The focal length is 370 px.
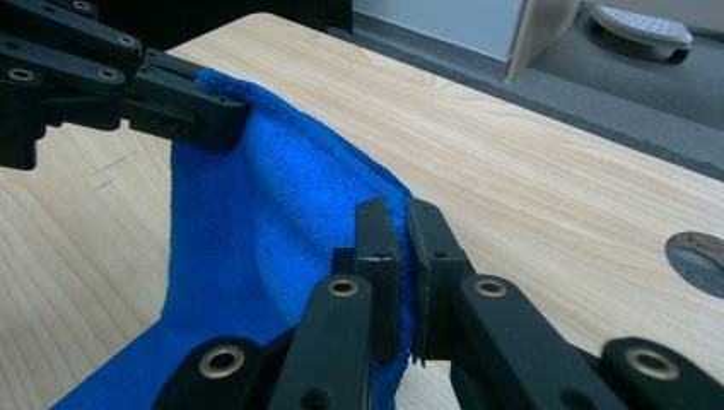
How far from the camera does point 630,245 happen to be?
243mm

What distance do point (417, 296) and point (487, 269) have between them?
0.564 feet

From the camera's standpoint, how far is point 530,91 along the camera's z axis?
4.426 feet

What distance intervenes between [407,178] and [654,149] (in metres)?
1.200

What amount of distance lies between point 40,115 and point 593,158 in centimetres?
34.0

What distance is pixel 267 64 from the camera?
0.417 meters

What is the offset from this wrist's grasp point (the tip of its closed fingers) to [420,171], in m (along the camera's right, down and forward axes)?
(0.039, -0.033, 0.184)

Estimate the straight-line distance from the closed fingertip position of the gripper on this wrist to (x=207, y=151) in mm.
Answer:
88

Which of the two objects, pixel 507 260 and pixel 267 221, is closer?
pixel 267 221

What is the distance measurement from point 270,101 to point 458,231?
0.534 ft

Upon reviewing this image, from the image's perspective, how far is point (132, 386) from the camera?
17.9 centimetres

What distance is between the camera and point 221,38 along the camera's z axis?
464mm

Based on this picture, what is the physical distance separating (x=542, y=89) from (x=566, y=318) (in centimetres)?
135.1

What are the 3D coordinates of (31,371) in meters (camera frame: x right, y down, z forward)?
(-0.185, 0.094, 0.207)

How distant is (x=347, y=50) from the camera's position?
0.429 metres

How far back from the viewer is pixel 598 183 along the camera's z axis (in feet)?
0.918

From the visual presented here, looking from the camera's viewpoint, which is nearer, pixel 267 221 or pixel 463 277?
pixel 463 277

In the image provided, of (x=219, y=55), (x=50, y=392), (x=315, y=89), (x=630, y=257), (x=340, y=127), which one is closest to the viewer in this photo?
(x=50, y=392)

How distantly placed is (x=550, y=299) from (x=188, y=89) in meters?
0.220

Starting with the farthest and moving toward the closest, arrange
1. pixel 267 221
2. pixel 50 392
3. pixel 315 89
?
1. pixel 315 89
2. pixel 50 392
3. pixel 267 221

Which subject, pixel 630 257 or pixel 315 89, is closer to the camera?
pixel 630 257

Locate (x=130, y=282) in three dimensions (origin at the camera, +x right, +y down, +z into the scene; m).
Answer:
(-0.151, 0.051, 0.241)

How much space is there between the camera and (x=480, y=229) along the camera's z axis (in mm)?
256

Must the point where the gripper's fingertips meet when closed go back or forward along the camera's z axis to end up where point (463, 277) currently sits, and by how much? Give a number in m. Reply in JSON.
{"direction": "back", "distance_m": 0.039}

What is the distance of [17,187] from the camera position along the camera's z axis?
305 millimetres

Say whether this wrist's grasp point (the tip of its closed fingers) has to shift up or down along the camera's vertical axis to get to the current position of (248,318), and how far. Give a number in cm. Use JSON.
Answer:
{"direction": "down", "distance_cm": 5.0}

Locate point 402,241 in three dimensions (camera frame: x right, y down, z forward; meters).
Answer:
(0.010, 0.009, 0.092)
